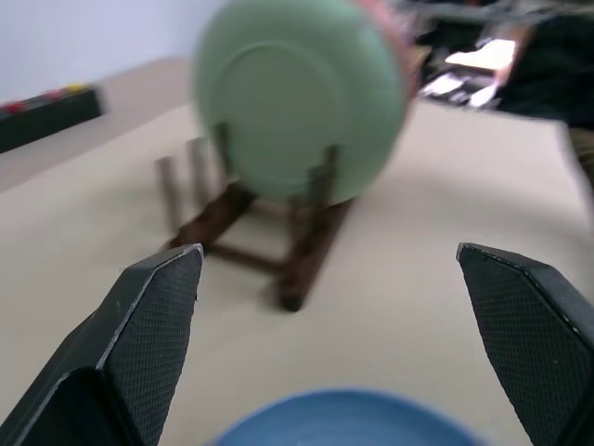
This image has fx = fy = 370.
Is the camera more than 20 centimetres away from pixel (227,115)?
Yes.

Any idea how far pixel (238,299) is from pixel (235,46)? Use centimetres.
19.5 centimetres.

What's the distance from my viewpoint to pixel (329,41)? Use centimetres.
25.6 centimetres.

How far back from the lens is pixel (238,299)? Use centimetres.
27.9 centimetres.

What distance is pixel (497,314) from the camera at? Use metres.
0.083 metres.

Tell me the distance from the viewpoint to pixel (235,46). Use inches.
11.1 inches.

